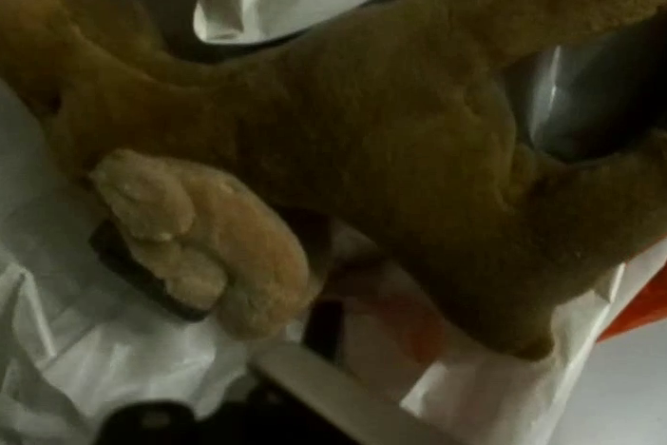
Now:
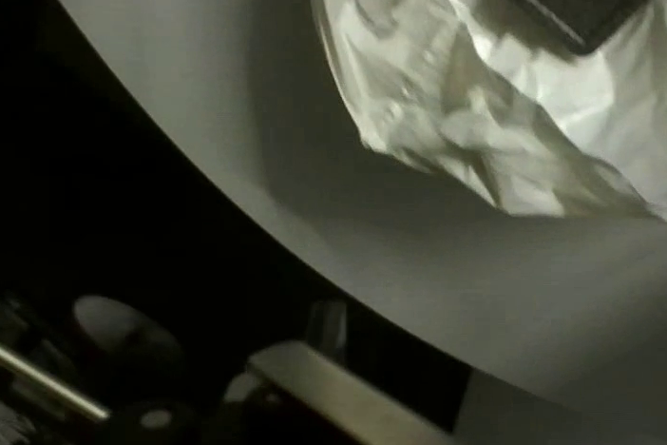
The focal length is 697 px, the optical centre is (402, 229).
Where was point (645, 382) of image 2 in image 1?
out of view
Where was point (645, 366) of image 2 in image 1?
out of view
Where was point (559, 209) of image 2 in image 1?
out of view
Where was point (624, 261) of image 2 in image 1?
out of view
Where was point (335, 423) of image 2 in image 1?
on the gripper
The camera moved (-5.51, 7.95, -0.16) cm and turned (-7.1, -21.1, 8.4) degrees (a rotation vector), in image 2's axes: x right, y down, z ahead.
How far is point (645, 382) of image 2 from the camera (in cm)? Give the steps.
In image 1: out of view, so can't triangulate
Estimated depth ≈ 51.6 cm
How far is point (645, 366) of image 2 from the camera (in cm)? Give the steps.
In image 1: out of view, so can't triangulate
Estimated depth ≈ 50.1 cm
